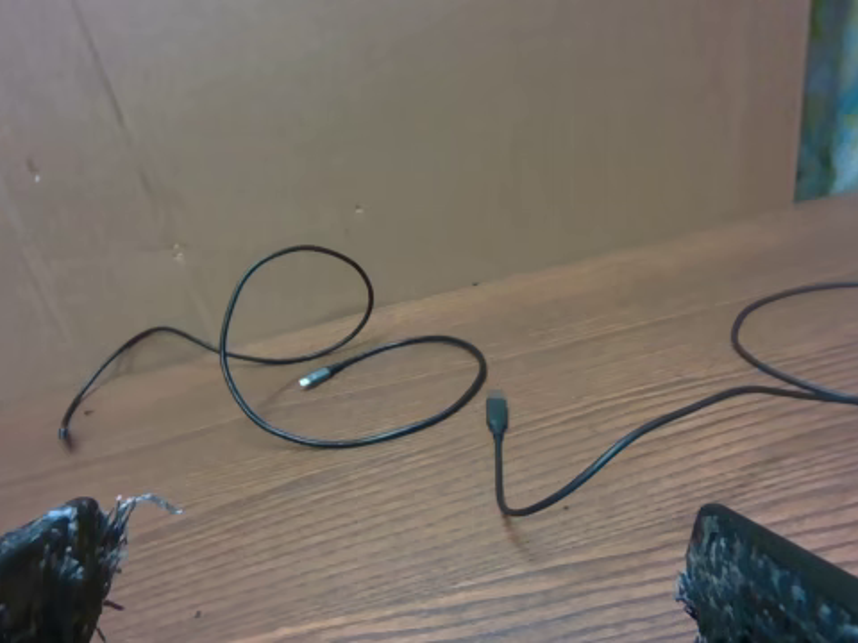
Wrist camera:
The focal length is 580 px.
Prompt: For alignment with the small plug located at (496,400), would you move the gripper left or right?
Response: right

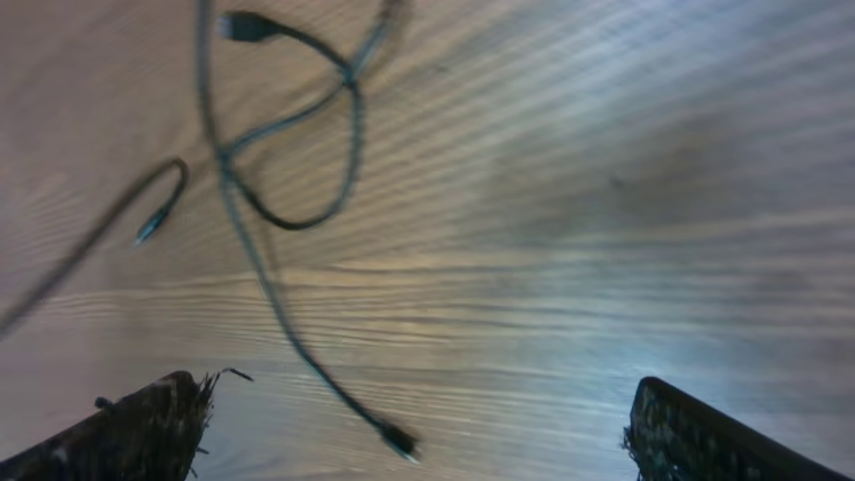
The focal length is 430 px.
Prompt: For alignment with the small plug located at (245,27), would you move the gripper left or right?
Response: left

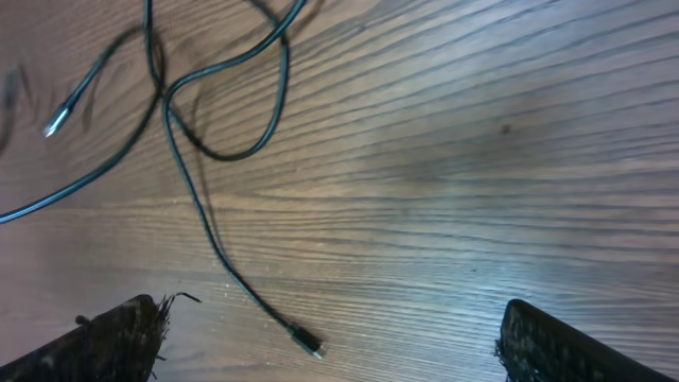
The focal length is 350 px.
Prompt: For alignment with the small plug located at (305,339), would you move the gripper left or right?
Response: left

